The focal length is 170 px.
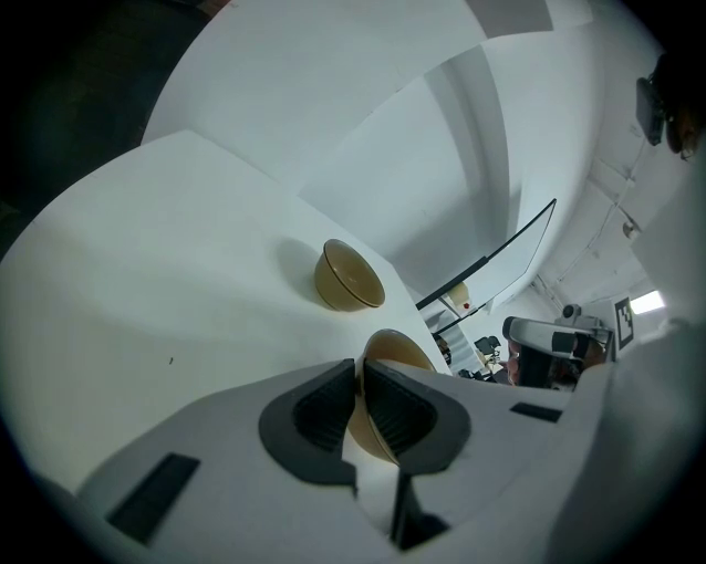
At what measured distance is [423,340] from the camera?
459 millimetres

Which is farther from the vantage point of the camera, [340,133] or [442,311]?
[442,311]

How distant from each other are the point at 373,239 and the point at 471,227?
0.741 m

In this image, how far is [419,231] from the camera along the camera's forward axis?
878mm

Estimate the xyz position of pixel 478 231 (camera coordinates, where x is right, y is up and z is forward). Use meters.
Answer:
(0.922, 0.370, 1.026)

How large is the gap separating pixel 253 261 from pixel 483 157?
1.042 m

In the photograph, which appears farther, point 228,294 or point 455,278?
point 455,278

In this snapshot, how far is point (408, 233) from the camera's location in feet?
2.846

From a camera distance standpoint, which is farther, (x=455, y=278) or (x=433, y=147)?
(x=455, y=278)

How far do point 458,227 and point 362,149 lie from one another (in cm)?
79.5

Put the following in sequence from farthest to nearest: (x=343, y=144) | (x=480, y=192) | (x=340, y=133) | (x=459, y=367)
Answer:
(x=459, y=367), (x=480, y=192), (x=343, y=144), (x=340, y=133)

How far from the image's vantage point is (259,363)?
115mm

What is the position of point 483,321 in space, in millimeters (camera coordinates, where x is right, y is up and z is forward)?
(3182, -974, 3426)

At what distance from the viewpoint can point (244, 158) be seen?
0.900ft

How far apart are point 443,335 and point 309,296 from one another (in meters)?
2.280

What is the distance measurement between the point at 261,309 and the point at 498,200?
1.235 meters

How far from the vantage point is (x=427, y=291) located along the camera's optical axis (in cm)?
152.0

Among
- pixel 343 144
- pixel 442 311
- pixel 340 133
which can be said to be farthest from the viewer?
pixel 442 311

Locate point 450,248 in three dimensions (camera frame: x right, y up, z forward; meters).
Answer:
(0.705, 0.243, 1.088)

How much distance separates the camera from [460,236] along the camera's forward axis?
1.011 m

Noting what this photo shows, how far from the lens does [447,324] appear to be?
214.6 cm

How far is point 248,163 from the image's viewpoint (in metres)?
0.284

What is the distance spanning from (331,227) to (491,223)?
1272mm
